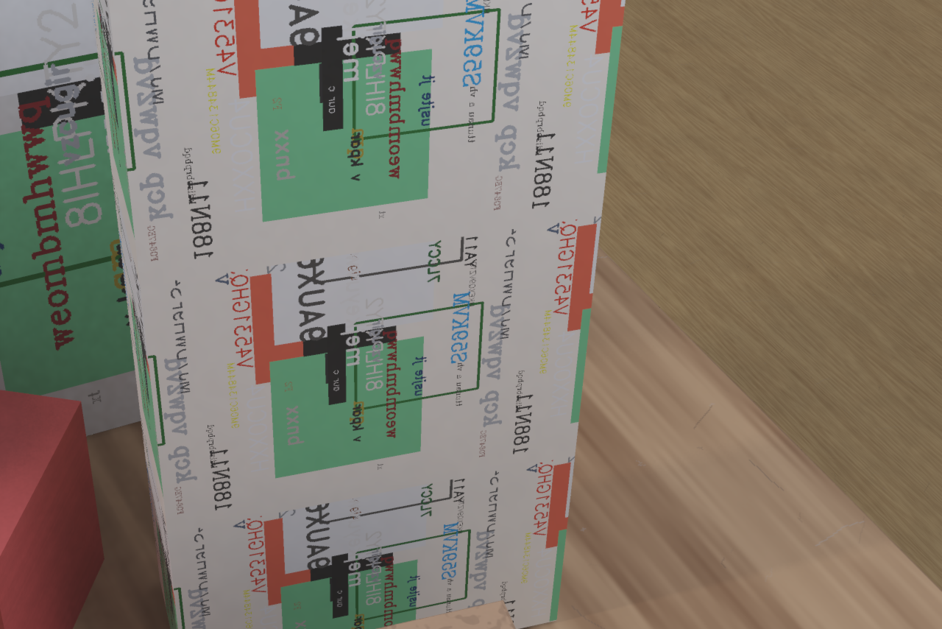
### How far into the scene is the spot at (578,437), counting from the camera, in cm? No need to be exact. Format: JSON
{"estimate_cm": 43}

### what is distance of the spot at (578,454) to the camera
(in cm) No need to be exact. Format: JSON
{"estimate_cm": 42}

### Who's closer to the camera, the spot at (402,566) or the spot at (419,230)? Format: JSON
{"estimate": "spot at (419,230)"}

### Find the depth of the spot at (337,260). (in cm) No need to be exact. Format: JSON
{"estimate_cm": 29}

### The spot at (77,166) — depth, in cm? No need to be exact. Format: JSON
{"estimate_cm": 37}

### Depth reading at the spot at (125,395), in cm? No need to be exact. Format: JSON
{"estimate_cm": 42}

### Kindly provide the distance between the spot at (402,566) and the spot at (337,260). (in cm) No need to be exact. Format: JSON
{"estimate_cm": 9}

